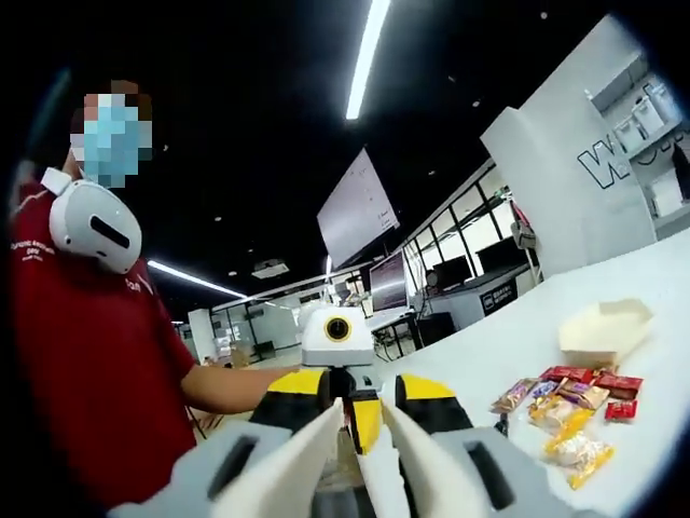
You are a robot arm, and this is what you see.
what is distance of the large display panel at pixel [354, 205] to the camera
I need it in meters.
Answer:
0.9 m from the camera.
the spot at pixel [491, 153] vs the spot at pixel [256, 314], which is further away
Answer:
The spot at pixel [256, 314].
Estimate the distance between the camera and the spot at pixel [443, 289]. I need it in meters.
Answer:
I'd estimate 3.0 m.
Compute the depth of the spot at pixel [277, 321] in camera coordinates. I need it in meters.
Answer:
5.4 m from the camera.
